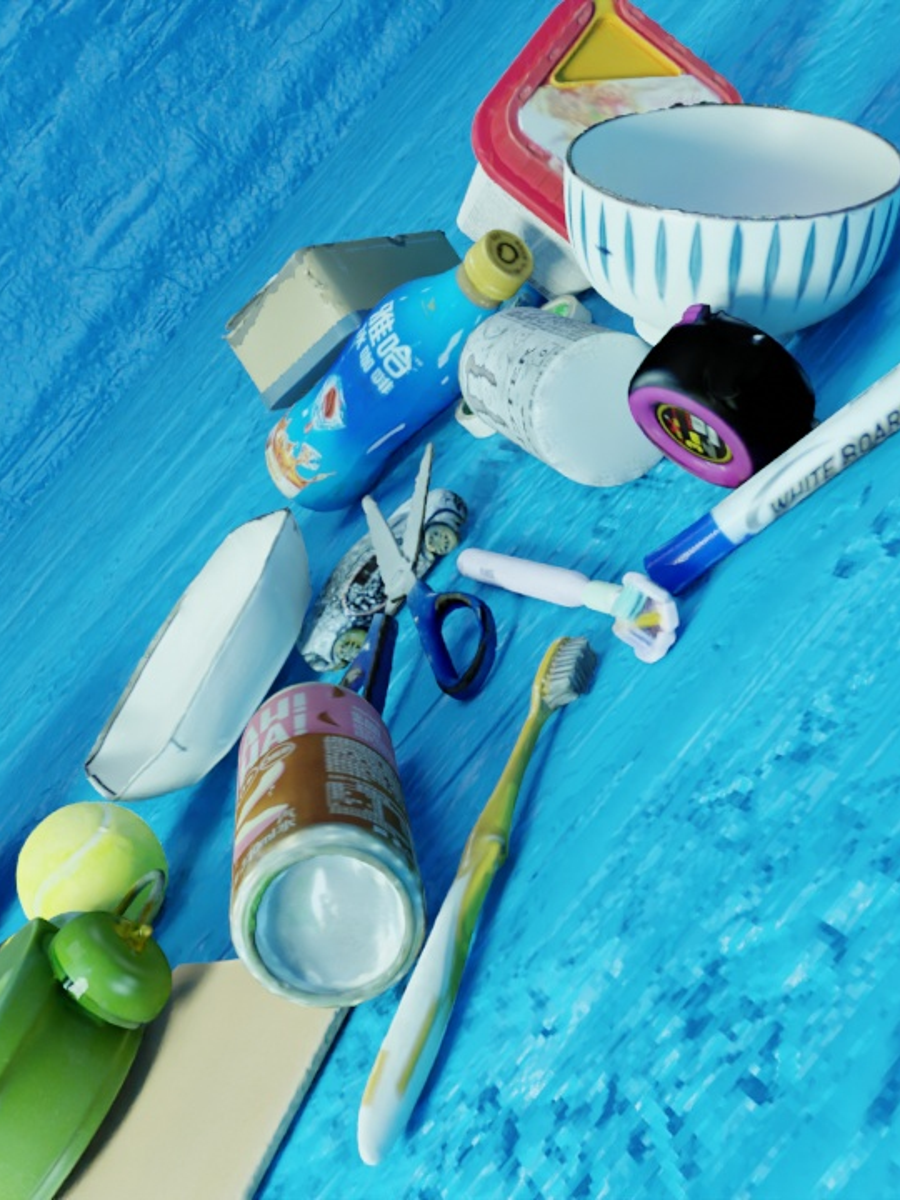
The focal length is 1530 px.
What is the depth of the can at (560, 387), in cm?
63.3
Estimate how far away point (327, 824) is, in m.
0.47
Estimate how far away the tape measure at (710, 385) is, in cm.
49.1
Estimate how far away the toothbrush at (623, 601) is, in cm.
55.8
